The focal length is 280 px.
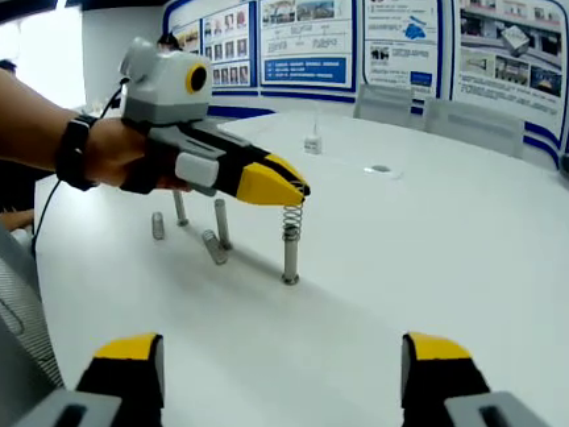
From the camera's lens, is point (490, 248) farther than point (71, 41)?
No

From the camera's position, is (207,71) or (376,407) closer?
(376,407)

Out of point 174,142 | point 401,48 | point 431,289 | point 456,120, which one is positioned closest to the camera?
point 174,142

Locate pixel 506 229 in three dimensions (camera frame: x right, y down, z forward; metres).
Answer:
(0.339, 0.028, 0.324)

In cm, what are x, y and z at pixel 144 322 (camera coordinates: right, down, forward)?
(-12.1, 9.5, 20.6)

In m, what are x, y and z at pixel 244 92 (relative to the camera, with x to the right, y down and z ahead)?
(-0.484, -1.450, 3.098)

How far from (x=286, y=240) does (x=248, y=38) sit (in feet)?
10.593

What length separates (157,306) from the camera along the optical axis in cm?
22.4

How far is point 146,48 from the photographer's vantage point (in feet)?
0.575

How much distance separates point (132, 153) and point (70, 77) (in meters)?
4.528

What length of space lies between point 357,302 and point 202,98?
231mm

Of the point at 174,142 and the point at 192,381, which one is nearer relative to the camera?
the point at 192,381

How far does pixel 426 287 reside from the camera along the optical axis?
0.789ft

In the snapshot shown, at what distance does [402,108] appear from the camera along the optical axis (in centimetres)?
180.6

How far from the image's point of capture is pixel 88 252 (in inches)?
11.35

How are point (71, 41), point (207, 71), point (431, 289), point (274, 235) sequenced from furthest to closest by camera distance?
point (71, 41) → point (274, 235) → point (431, 289) → point (207, 71)

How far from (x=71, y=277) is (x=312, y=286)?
10.64 inches

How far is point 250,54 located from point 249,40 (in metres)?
0.181

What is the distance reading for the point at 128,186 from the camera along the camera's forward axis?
244 millimetres

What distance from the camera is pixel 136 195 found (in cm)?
43.9

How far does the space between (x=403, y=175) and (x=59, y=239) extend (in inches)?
24.16

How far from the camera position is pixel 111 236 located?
0.322 m

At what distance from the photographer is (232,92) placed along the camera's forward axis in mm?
3236
